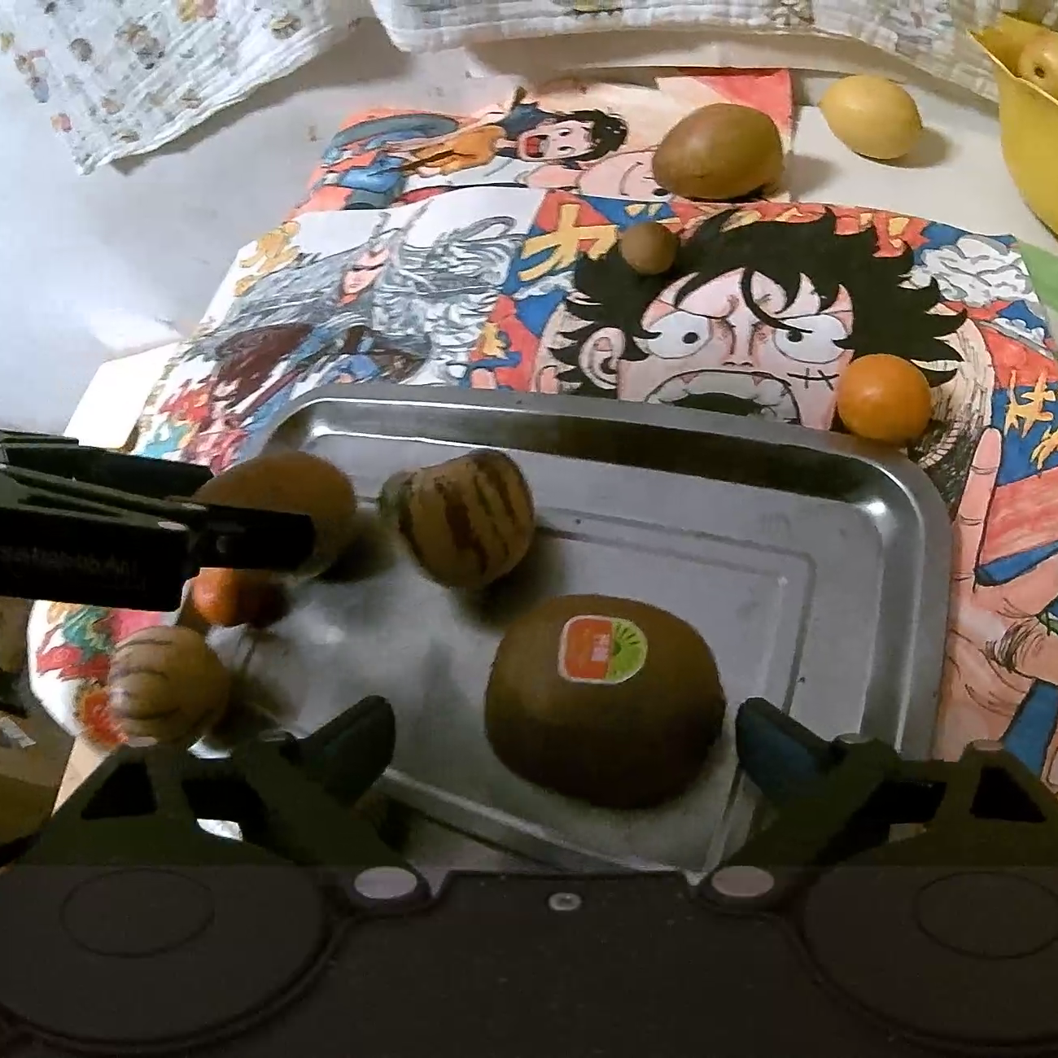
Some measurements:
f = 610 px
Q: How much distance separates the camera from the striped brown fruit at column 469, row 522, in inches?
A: It's 7.4 in away.
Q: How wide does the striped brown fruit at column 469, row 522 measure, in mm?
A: I'd say 45 mm.
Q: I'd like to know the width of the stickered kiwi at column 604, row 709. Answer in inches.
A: Something like 2.5 in.
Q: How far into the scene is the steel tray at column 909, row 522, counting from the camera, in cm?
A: Around 17.9 cm.
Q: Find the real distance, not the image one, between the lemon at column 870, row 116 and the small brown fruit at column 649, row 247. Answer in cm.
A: About 17.3 cm.
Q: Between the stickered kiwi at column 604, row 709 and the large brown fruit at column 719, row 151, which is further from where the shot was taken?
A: That would be the large brown fruit.
